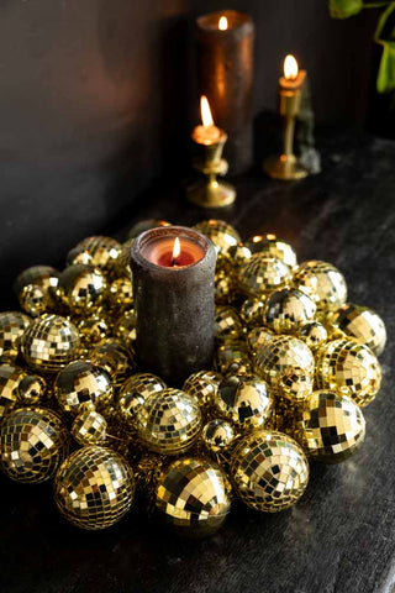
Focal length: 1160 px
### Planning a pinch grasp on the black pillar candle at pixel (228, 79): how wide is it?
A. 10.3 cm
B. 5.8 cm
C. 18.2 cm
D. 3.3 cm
B.

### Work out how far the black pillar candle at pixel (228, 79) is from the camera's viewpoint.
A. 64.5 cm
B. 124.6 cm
B.

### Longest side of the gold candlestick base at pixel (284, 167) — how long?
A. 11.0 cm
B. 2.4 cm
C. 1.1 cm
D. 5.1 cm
D.

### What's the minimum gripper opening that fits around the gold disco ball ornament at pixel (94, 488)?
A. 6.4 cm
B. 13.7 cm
A.

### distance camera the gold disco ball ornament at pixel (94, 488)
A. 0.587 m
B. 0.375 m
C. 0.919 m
C.

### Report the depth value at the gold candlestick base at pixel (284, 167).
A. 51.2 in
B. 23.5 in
A.

